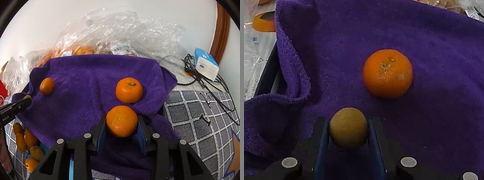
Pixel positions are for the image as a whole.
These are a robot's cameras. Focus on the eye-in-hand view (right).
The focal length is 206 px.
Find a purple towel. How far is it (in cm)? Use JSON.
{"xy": [435, 39], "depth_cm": 23.4}
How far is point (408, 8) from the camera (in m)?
0.227
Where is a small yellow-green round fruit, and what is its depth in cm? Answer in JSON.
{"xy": [347, 133], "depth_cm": 10.6}
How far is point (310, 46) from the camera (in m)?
0.186
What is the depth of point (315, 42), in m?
0.194
